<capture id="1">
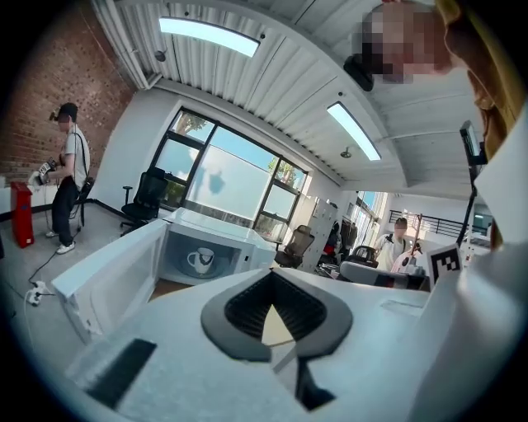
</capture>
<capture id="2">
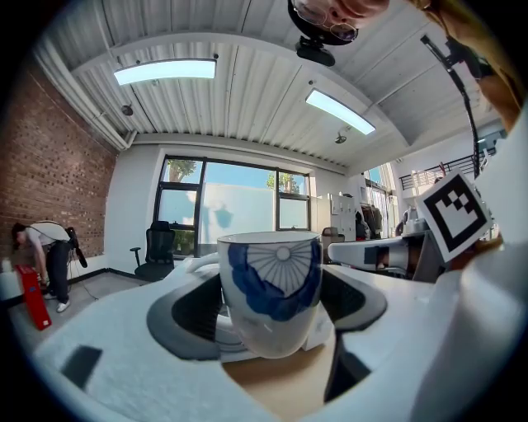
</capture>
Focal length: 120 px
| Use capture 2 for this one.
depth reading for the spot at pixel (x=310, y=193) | 3.1 m |
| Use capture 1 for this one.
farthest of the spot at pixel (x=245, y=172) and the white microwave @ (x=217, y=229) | the spot at pixel (x=245, y=172) |
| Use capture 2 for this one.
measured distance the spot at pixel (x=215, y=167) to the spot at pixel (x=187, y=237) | 1.6 m |
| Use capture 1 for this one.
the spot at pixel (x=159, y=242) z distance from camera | 0.3 m |
